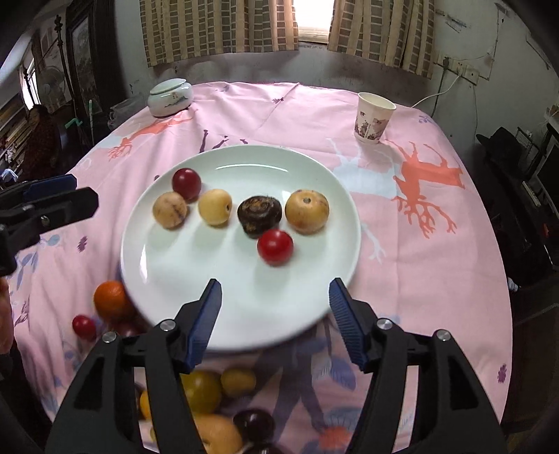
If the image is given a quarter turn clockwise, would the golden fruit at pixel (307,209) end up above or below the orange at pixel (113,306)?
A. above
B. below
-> B. below
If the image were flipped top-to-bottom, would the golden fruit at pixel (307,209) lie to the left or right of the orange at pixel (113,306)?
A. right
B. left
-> A. right
